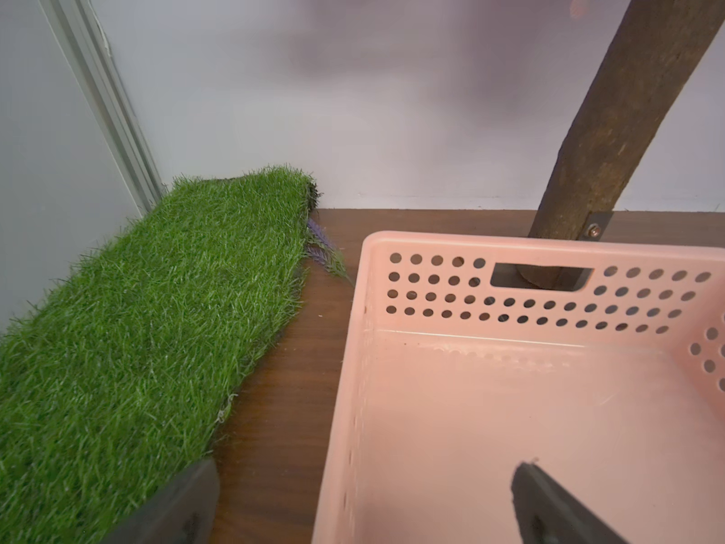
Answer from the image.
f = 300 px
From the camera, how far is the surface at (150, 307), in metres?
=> I'd estimate 0.270 metres.
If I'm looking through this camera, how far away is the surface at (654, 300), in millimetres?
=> Approximately 242 millimetres.
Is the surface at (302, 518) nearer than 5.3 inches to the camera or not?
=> No.
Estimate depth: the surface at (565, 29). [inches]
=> Approximately 14.3 inches.
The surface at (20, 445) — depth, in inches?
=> 7.3 inches or so.
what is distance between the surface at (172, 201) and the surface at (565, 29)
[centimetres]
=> Roughly 53.7 centimetres.
